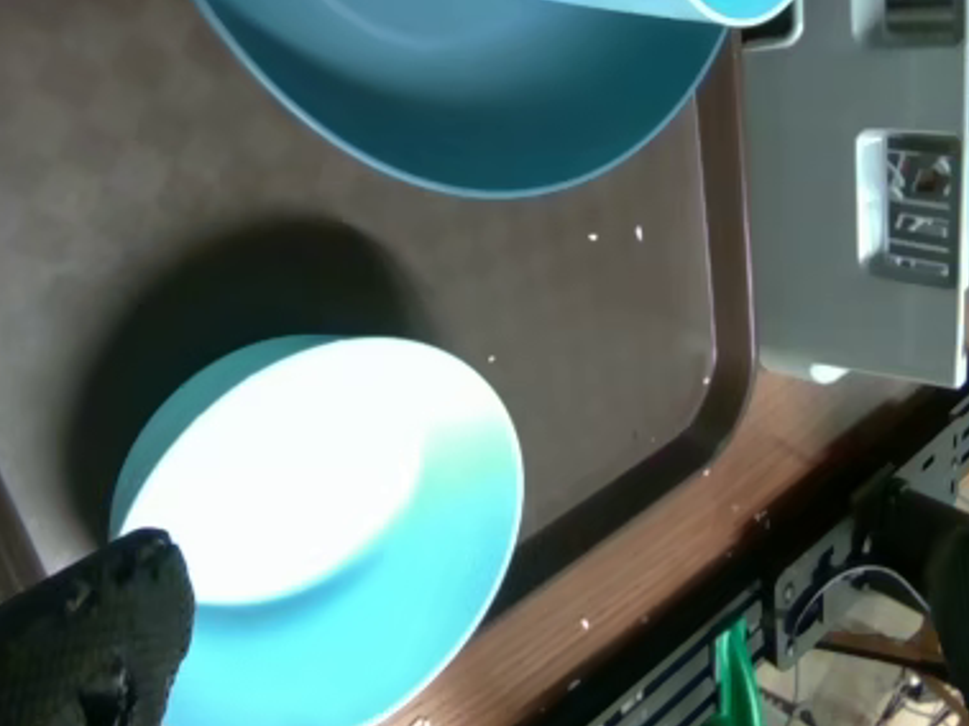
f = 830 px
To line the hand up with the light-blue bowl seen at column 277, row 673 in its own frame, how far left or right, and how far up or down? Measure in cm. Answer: 8.2cm to the left, 14.4cm down.
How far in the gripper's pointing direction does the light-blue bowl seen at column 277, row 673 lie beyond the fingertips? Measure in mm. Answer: Approximately 99mm.
